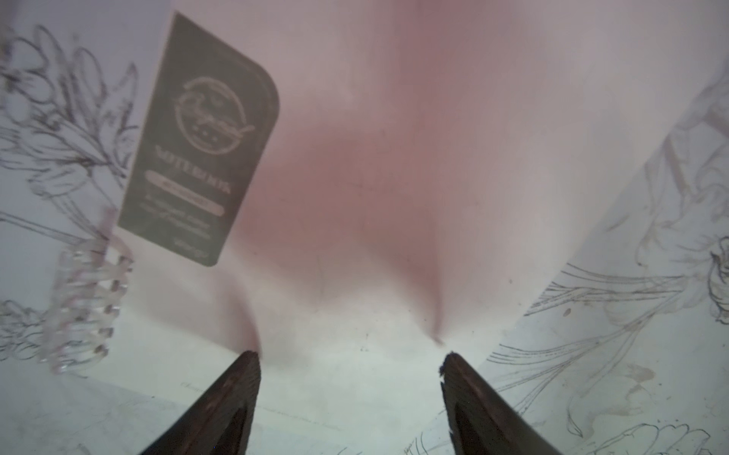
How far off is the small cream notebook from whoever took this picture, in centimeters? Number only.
8.0
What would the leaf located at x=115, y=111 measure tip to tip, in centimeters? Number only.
2.5
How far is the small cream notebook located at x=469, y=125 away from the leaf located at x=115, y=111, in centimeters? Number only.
10.7
